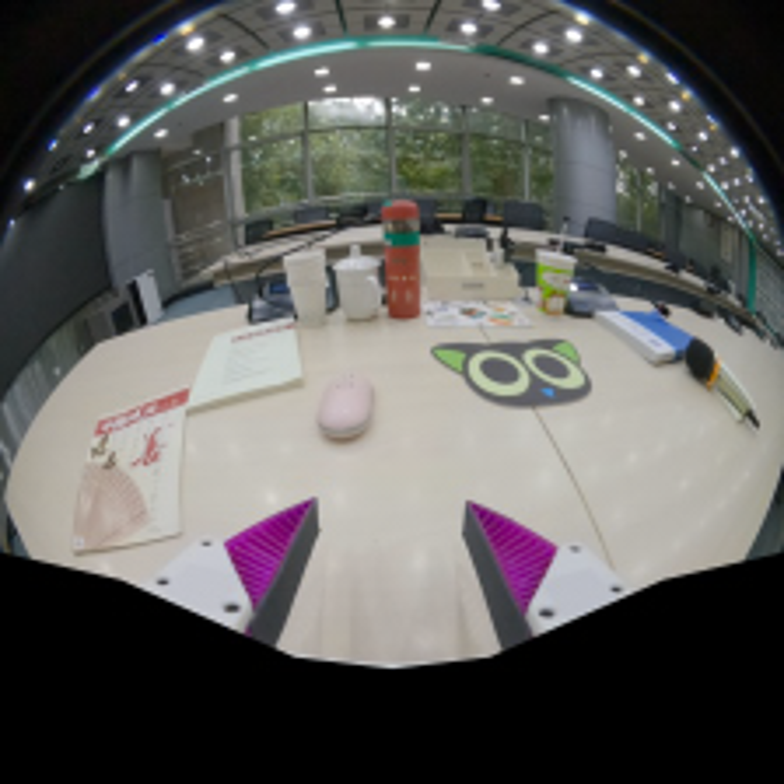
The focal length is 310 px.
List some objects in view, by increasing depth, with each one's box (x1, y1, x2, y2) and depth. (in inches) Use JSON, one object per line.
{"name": "pink computer mouse", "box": [318, 371, 374, 438], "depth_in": 12.4}
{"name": "black cat-face mouse pad", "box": [430, 340, 592, 406], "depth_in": 15.9}
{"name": "red thermos bottle", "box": [382, 200, 420, 318], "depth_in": 18.4}
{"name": "white paper cup", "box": [284, 248, 326, 287], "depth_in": 19.2}
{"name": "white ceramic mug", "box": [284, 252, 326, 326], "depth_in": 19.5}
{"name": "white ceramic mug", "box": [332, 245, 382, 318], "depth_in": 20.5}
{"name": "white paper cup", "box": [290, 284, 326, 326], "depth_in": 20.9}
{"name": "colorful sticker sheet", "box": [424, 301, 532, 329], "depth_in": 23.2}

